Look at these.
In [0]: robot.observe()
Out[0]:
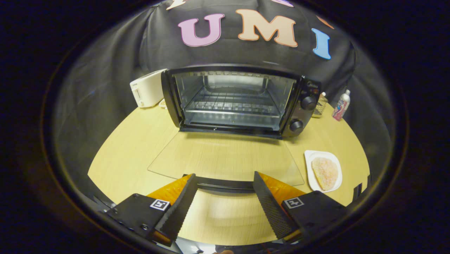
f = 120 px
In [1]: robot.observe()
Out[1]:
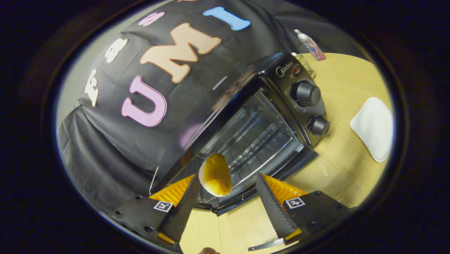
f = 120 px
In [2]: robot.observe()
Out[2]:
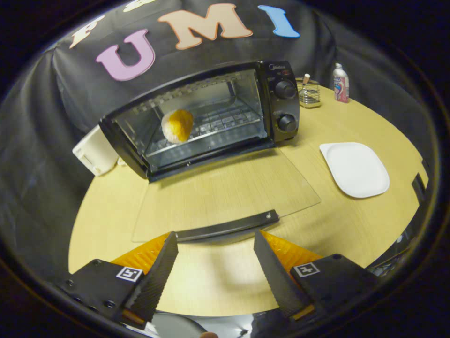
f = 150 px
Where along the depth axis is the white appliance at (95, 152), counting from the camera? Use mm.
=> 378 millimeters
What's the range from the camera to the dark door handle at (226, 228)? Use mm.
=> 188 millimeters
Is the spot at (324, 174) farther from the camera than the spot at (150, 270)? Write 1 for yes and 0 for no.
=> 1
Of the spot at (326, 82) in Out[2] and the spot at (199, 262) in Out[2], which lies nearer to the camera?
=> The spot at (199, 262) in Out[2]
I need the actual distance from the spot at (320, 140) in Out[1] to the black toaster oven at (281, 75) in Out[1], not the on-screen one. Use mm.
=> 186 millimeters
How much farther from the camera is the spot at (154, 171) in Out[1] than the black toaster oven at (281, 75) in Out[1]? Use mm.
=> 636 millimeters
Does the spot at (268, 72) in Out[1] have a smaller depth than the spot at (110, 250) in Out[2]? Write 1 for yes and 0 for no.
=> 1
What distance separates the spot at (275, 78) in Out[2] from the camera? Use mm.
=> 189 millimeters
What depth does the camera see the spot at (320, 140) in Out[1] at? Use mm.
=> 182 millimeters
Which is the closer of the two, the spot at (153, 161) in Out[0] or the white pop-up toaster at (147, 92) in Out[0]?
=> The spot at (153, 161) in Out[0]
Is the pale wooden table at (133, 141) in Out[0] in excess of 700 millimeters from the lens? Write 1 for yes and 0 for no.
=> 0
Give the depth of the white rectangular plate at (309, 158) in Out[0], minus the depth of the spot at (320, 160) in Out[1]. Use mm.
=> 81 millimeters
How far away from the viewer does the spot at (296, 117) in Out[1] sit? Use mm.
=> 126 millimeters
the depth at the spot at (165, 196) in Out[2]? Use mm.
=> 293 millimeters
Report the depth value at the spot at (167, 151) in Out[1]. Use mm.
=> 695 millimeters
